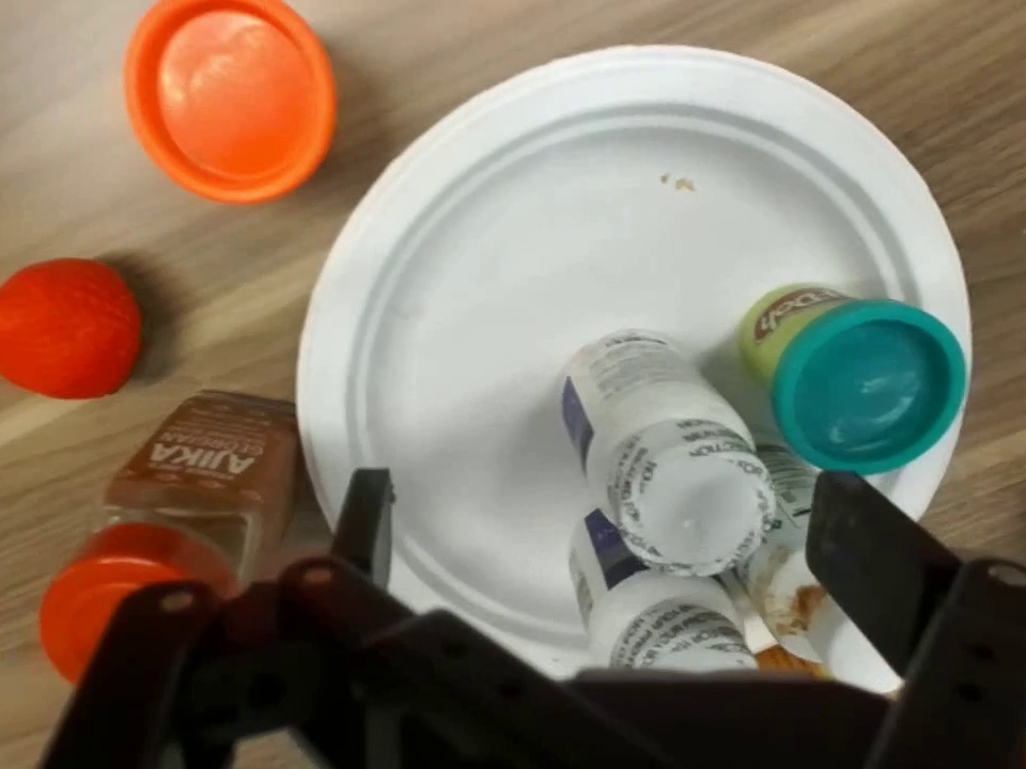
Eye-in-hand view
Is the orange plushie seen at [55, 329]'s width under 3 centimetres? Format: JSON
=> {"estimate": false}
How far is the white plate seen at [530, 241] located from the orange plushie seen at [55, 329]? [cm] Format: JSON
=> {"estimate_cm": 14.6}
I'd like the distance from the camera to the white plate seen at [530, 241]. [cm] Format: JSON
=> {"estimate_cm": 25.5}
